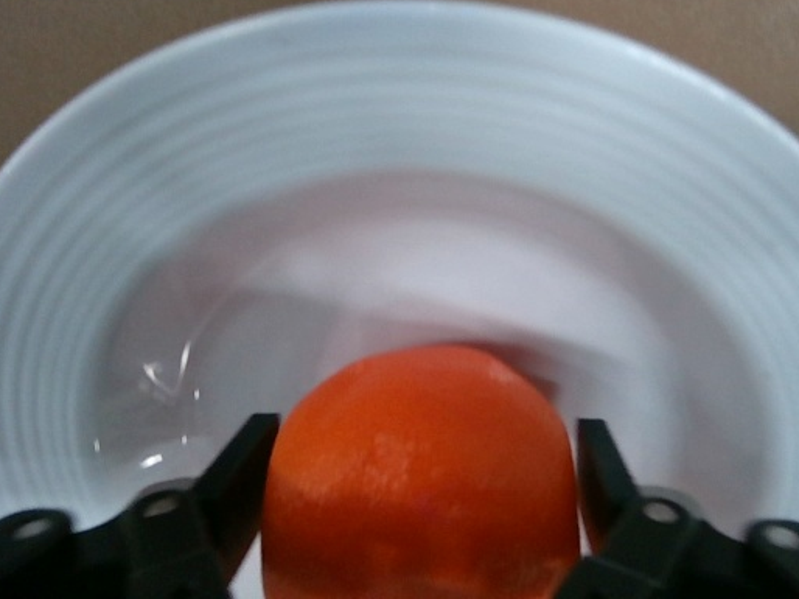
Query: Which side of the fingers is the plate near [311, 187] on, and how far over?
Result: 0.023 m left.
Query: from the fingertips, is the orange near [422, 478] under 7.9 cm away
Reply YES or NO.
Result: YES.
